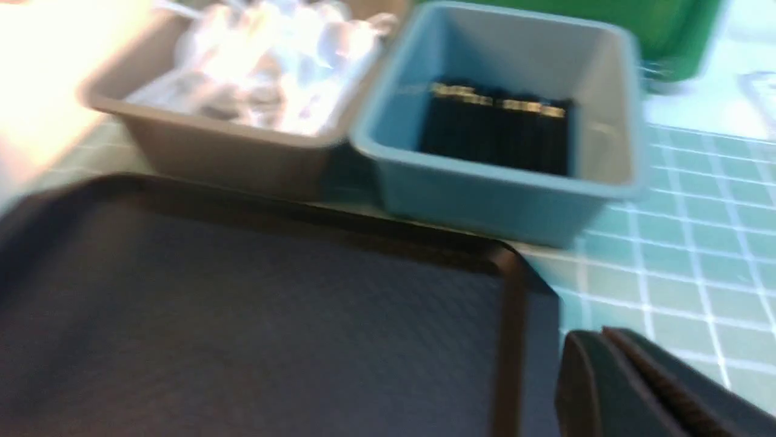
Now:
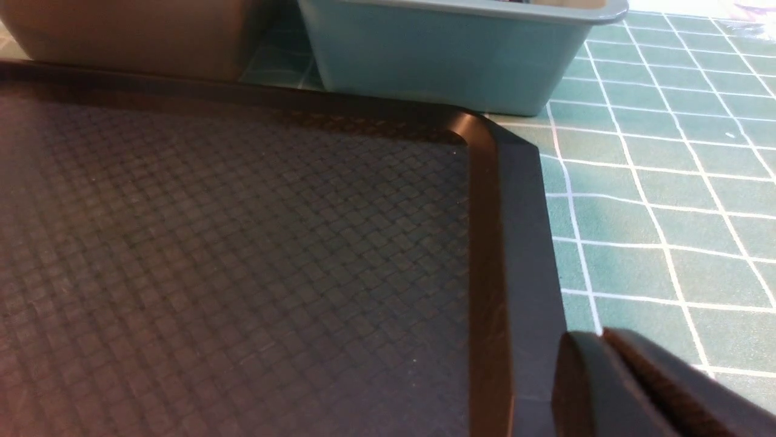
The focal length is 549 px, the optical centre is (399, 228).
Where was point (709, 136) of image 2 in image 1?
[723, 278]
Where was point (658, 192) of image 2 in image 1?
[667, 336]
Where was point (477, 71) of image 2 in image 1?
[516, 213]
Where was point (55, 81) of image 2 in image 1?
[165, 193]
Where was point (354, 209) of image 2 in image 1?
[402, 339]
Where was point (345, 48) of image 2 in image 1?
[405, 187]
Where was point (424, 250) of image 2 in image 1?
[457, 385]
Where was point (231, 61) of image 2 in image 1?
[308, 184]
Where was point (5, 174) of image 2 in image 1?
[128, 286]
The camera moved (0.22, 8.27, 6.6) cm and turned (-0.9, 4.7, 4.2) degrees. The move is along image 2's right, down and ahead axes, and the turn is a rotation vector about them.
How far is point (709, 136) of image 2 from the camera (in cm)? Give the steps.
In image 1: (723, 278)
Lens distortion: small
Corrected for the turn = (723, 278) rotated by (0.9, -4.7, -4.2) degrees = (667, 246)
Disparity in y = 246 - 136 = 110 px
Pixels from centre = 246 - 228 = 18 px
Depth = (focal length · move down - pixels from centre · move ahead) / disparity = (549 · 8.27 - 18 · 6.6) / 110 = (4540.23 - 118.8) / 110 = 4421.43 / 110 = 40.2 cm
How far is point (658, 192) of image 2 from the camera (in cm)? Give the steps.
In image 1: (667, 336)
Lens distortion: small
Corrected for the turn = (667, 336) rotated by (0.9, -4.7, -4.2) degrees = (619, 306)
Disparity in y = 306 - 192 = 114 px
Pixels from centre = 306 - 228 = 78 px
Depth = (focal length · move down - pixels from centre · move ahead) / disparity = (549 · 8.27 - 78 · 6.6) / 114 = (4540.23 - 514.8) / 114 = 4025.43 / 114 = 35.3 cm
